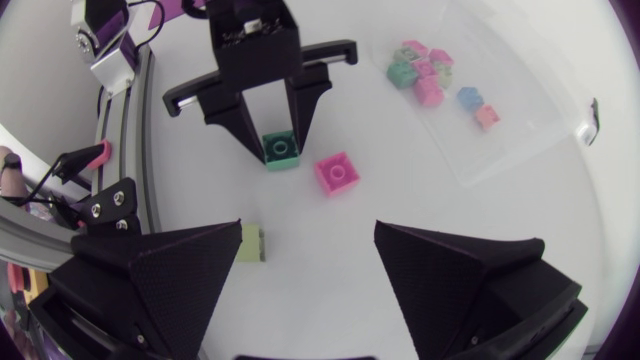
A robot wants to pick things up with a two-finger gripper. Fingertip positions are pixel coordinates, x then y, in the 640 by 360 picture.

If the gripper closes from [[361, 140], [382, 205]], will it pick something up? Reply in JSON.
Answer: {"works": false, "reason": "misses"}

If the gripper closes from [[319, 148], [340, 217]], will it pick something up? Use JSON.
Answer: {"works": true}

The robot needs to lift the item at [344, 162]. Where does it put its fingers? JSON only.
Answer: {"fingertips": [[310, 190], [358, 168]]}

